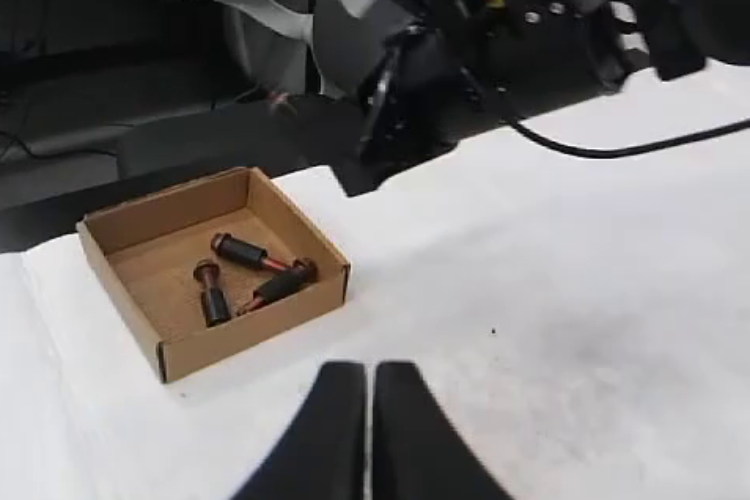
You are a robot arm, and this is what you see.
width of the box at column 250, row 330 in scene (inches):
6.2
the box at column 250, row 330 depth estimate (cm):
54.7
